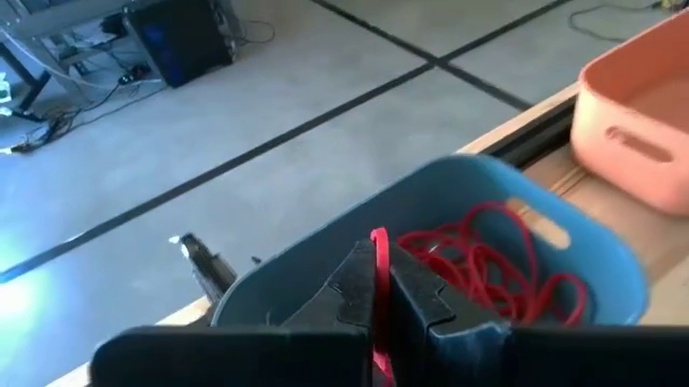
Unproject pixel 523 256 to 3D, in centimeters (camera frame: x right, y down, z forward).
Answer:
(9.0, 3.0, 17.6)

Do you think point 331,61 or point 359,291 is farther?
point 331,61

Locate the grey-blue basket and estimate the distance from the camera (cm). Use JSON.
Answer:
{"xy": [603, 258], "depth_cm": 13.8}

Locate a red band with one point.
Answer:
(378,258)

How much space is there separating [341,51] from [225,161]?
3.652ft

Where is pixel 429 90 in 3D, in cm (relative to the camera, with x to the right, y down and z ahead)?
(42.6, -54.8, 180.4)

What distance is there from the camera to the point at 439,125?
160.4cm

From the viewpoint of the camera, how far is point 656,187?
19.1cm

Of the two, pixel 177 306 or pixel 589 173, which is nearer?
pixel 589 173

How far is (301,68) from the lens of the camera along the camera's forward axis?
220.3 cm

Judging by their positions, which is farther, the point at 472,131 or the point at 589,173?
the point at 472,131

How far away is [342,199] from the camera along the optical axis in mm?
1407

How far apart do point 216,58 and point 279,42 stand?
1.512 feet

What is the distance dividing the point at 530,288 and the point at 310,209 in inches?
49.32

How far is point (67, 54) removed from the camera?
2372 mm

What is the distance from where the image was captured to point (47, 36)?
2132 mm

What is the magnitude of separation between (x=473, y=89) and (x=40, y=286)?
2104 mm

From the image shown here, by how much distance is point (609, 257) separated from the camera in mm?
135

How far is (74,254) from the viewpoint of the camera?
1.472 meters
